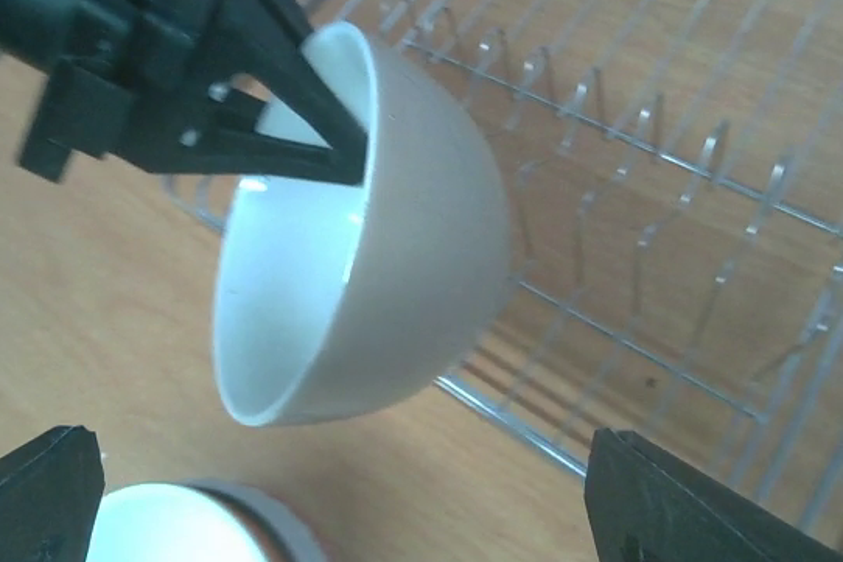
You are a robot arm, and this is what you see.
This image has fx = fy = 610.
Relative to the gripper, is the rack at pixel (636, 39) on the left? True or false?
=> False
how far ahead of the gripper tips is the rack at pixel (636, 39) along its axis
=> Roughly 355 millimetres
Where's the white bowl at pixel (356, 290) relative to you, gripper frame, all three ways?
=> Right: 3 millimetres, up: 3 millimetres and forward: 48 millimetres
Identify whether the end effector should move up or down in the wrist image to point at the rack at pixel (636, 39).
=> Up
